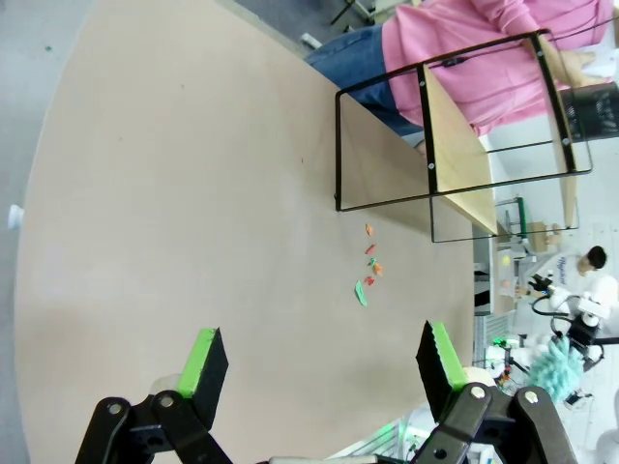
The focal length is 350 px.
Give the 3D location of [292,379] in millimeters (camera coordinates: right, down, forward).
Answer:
(-29, 155, 398)

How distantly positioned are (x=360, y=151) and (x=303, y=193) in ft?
0.622

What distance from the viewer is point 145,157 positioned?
10.93 inches

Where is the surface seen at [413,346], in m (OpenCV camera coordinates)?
(0.200, 0.200, 0.686)

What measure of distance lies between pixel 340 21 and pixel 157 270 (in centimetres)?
258.9

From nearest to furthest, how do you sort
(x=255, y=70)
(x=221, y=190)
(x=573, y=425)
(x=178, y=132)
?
(x=178, y=132), (x=221, y=190), (x=255, y=70), (x=573, y=425)

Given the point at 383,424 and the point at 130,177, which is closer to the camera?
the point at 130,177

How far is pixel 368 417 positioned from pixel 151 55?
0.585 meters

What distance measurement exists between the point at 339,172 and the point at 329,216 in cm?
7.8

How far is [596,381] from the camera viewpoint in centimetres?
205.0

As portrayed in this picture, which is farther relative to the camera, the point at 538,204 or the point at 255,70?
the point at 538,204

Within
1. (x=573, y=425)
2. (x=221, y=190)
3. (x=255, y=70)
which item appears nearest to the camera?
(x=221, y=190)

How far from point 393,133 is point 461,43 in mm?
247

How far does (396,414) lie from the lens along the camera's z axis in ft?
1.985

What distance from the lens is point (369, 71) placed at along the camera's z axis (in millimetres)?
636

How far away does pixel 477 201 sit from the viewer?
59.1 cm

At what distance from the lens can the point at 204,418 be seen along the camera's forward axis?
4.03 inches

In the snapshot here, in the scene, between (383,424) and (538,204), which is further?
(538,204)

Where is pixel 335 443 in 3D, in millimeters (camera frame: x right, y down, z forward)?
(27, 277, 449)

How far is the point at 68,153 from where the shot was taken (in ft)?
0.721

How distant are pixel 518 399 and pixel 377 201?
1.776 ft

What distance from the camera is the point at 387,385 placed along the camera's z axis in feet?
1.914

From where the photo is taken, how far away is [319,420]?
0.429 metres
